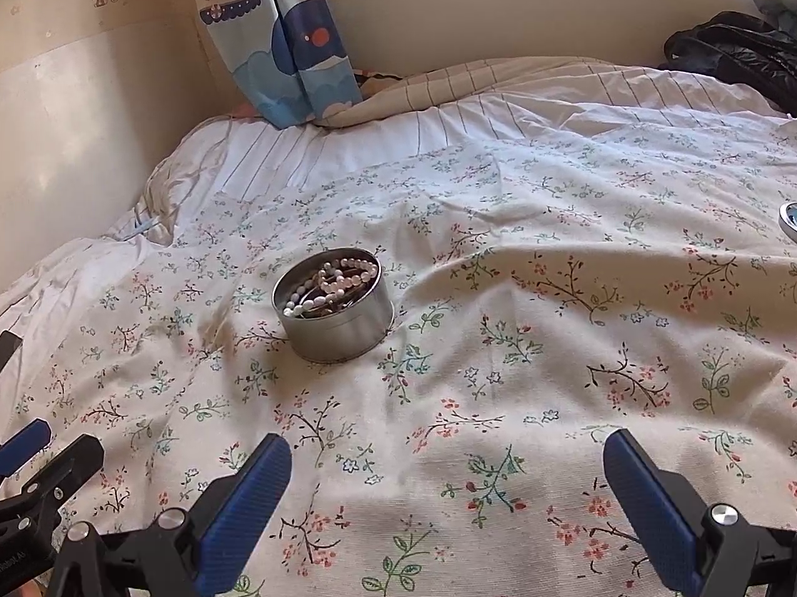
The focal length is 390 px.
Query: Find the true width of the metal tin at (343,336).
Result: 8.9cm
Query: Work out how far the floral bedspread at (450,561) is from the metal tin at (343,336).
Result: 18.9cm
Query: The metal tin at (343,336) or the floral bedspread: which one is nearer the camera?
Result: the floral bedspread
